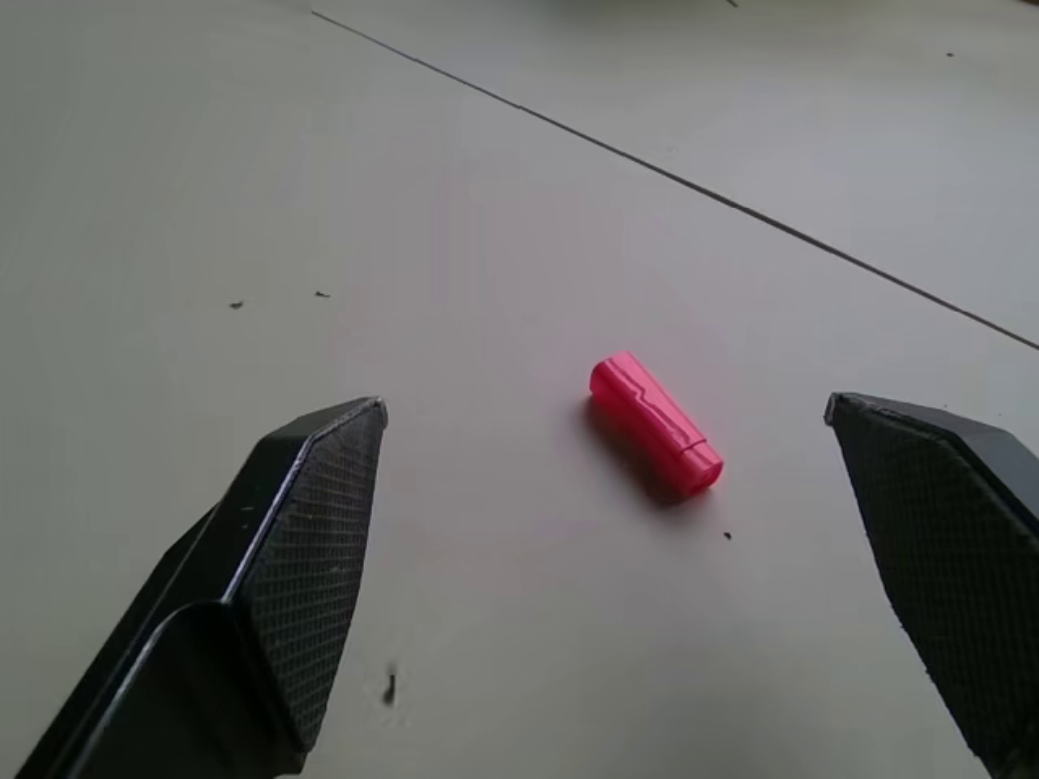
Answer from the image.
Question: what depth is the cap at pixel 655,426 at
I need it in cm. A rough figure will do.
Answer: 13

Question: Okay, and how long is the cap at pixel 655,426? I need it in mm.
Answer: 35

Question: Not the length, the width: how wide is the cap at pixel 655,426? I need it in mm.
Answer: 11

